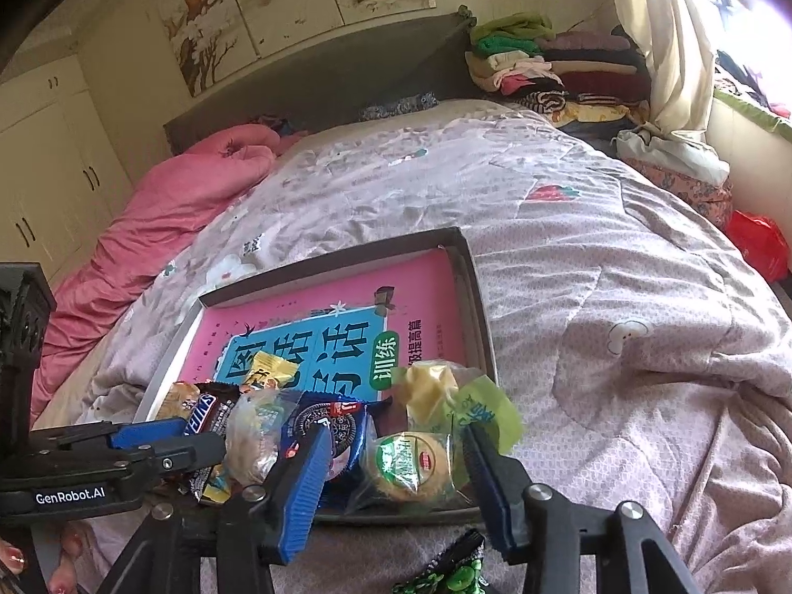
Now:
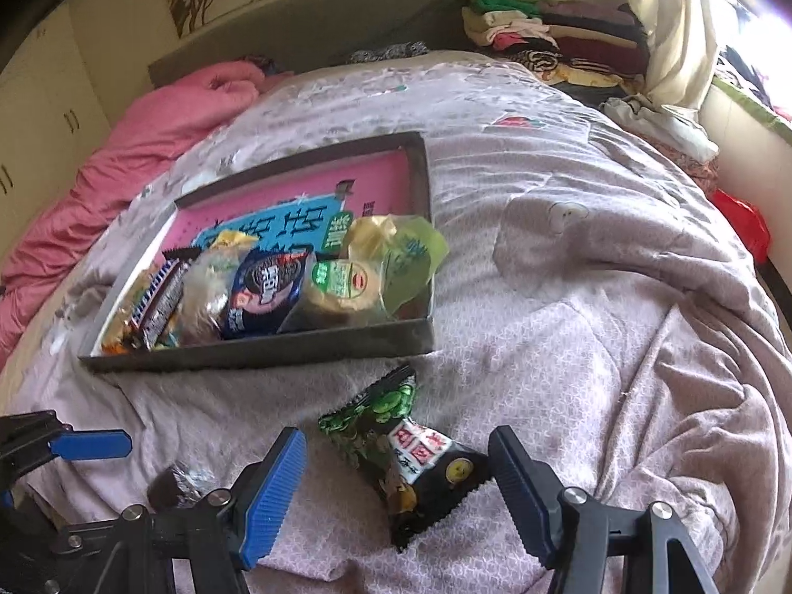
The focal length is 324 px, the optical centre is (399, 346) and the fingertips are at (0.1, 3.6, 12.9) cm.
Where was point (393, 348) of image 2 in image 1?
[463, 521]
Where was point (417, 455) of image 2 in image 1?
out of view
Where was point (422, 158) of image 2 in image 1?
[464, 261]
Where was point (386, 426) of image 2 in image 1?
out of view
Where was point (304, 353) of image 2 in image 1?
[371, 523]
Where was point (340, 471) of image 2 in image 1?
out of view
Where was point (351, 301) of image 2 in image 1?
[422, 488]
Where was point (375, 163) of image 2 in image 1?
[414, 264]
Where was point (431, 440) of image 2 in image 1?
out of view
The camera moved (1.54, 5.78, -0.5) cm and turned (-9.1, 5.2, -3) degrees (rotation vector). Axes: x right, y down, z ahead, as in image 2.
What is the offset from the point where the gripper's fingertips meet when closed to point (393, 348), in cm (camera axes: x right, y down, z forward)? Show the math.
In image 1: (463, 521)
Lens distortion: too large to triangulate
Estimated depth: about 14.8 cm
Right of the camera = (x - centre x) * depth / focal length = (393 - 399) * 14.8 / 324 = -0.3 cm
Down from the camera = (y - centre y) * depth / focal length = (348 - 346) * 14.8 / 324 = 0.1 cm
Offset = (right, down, depth) - fingertips = (-0.3, 0.1, 14.8) - (0.1, 3.6, 12.9) = (-0.4, -3.5, 1.9) cm
If I closed now, would that point be between the fingertips? no
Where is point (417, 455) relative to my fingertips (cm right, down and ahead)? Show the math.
In image 1: out of view, so can't triangulate
Estimated depth: about 11.3 cm
Right of the camera: about 0.7 cm
Down from the camera: about 4.0 cm
Offset = (right, down, depth) - fingertips = (0.7, 4.0, 11.3) - (0.1, 3.6, 12.9) = (0.6, 0.4, -1.6) cm
If I closed now, would that point be between the fingertips? yes
